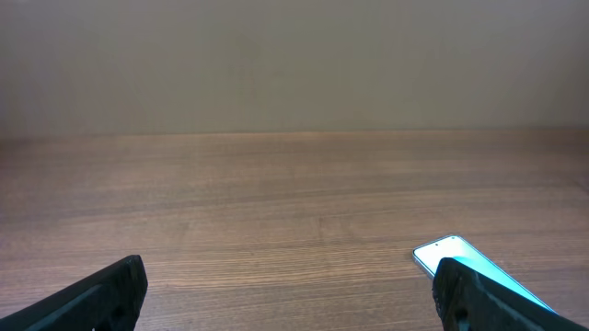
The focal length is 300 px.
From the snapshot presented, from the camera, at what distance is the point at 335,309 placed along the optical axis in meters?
0.272

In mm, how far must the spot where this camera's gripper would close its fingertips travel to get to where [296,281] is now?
220

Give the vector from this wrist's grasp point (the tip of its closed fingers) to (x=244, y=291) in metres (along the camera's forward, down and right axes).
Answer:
(0.193, 0.087, -0.048)

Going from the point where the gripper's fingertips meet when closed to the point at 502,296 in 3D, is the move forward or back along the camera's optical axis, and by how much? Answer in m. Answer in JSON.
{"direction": "back", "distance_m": 0.027}

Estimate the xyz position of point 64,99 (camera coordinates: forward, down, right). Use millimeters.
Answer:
(555, -125, -433)

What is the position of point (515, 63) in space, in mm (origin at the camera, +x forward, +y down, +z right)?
(605, -210, 453)

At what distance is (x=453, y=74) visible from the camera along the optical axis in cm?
60.3

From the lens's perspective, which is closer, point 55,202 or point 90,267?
point 90,267

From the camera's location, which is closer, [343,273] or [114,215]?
[343,273]

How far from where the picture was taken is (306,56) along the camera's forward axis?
0.559 metres

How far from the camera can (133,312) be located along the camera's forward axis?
0.287ft

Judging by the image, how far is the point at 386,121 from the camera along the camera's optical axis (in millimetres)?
643

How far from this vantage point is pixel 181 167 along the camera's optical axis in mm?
488

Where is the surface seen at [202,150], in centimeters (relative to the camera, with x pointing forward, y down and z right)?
(54.7, -2.9, -17.0)

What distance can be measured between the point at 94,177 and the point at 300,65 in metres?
0.397

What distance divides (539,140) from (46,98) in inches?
38.66

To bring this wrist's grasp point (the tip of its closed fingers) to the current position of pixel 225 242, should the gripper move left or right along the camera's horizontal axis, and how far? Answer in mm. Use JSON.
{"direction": "left", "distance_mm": 79}

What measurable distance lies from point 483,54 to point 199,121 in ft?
1.919

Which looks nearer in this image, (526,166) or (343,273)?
(343,273)

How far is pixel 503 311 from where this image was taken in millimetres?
66

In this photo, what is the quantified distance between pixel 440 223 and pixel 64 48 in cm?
66.3

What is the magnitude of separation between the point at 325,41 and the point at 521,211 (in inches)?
16.28

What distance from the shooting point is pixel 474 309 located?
0.251 feet

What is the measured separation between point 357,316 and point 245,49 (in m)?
0.469

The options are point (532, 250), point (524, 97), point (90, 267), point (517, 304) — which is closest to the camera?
point (517, 304)

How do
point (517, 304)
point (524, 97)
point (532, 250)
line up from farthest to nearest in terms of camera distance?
point (524, 97) → point (532, 250) → point (517, 304)

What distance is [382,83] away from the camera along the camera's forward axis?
59.9 cm
